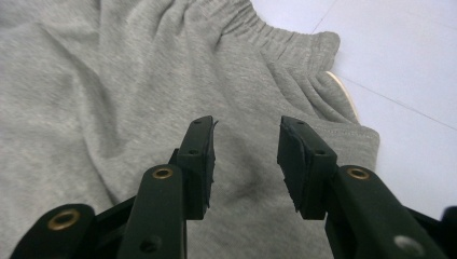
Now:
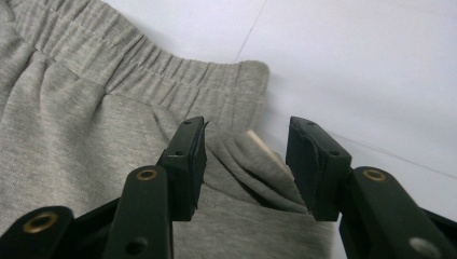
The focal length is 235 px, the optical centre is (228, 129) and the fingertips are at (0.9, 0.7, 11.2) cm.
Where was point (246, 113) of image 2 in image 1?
[323, 63]
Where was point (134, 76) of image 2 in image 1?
[241, 29]
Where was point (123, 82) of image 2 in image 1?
[234, 30]
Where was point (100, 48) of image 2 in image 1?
[226, 3]
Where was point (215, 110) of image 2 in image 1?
[298, 59]
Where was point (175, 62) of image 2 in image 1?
[267, 28]
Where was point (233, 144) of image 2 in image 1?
[314, 77]
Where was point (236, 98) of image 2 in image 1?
[315, 53]
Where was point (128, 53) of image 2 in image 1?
[240, 12]
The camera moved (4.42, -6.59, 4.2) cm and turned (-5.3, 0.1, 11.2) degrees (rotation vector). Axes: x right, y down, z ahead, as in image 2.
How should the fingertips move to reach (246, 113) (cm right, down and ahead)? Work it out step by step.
In image 1: (323, 63)
Lens distortion: small
Corrected for the turn = (323, 63) rotated by (5.3, -0.1, -11.2) degrees = (309, 21)
Disparity in y = 21 - 113 = -92 px
Pixels from centre = 21 - 129 = -108 px
Depth = (focal length * move down - pixels from centre * move ahead) / disparity = (235 * (-6.59) - (-108) * 4.2) / (-92) = (-1548.65 - (-453.6)) / (-92) = -1095.05 / (-92) = 11.9 cm
Right of the camera = (x - centre x) * depth / focal length = (246 - 228) * 11.9 / 235 = 0.9 cm
Down from the camera = (y - centre y) * depth / focal length = (113 - 129) * 11.9 / 235 = -0.8 cm
Offset = (right, down, depth) - fingertips = (0.9, -0.8, 11.9) - (0.9, 0.7, 11.2) = (0.0, -1.5, 0.7) cm
Between the fingers? maybe
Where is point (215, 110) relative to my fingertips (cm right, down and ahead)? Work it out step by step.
In image 1: (298, 59)
Lens distortion: small
Corrected for the turn = (298, 59) rotated by (5.3, -0.1, -11.2) degrees = (282, 22)
Disparity in y = 22 - 110 = -88 px
Pixels from centre = 22 - 129 = -107 px
Depth = (focal length * move down - pixels from centre * move ahead) / disparity = (235 * (-6.59) - (-107) * 4.2) / (-88) = (-1548.65 - (-449.4)) / (-88) = -1099.25 / (-88) = 12.5 cm
Right of the camera = (x - centre x) * depth / focal length = (215 - 228) * 12.5 / 235 = -0.7 cm
Down from the camera = (y - centre y) * depth / focal length = (110 - 129) * 12.5 / 235 = -1.0 cm
Offset = (right, down, depth) - fingertips = (-0.7, -1.0, 12.5) - (0.9, 0.7, 11.2) = (-1.6, -1.7, 1.3) cm
Between the fingers? no
